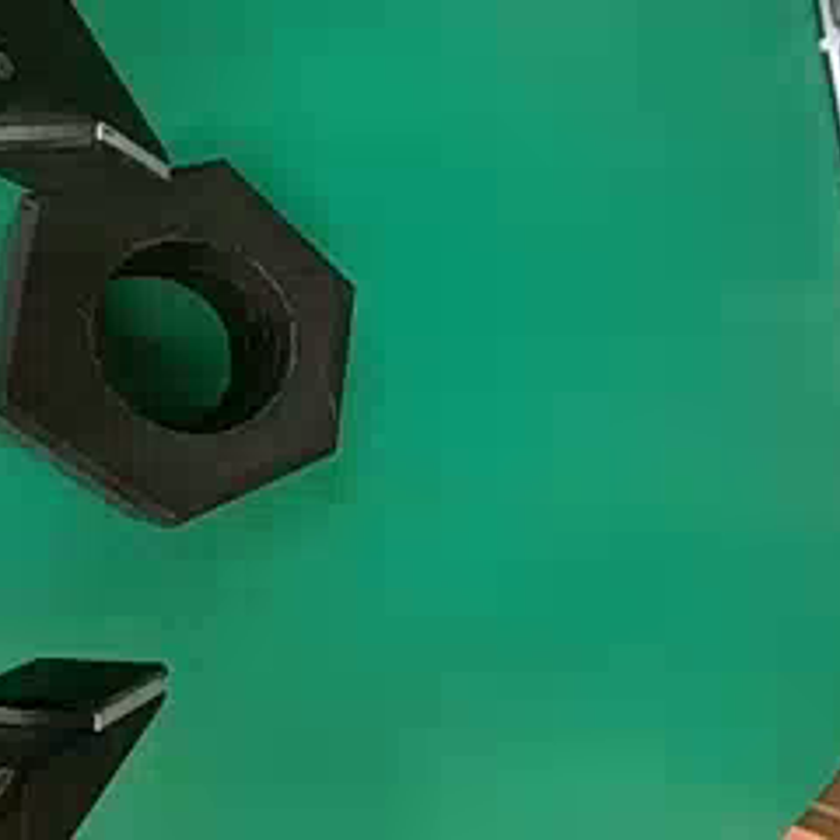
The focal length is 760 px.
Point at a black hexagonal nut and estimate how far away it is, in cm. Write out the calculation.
Pixel: (194, 229)
Edge pixels: (147, 514), (190, 170)
Size in the image = √((190 - 147)² + (514 - 170)²) = 347 px
Real size ≈ 8.9 cm
Depth = focal length × real size / size in the image = 760 × 8.9 / 347 = 19.5 cm
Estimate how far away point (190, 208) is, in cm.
19.4
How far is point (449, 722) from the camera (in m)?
0.30
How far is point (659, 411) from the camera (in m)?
0.38
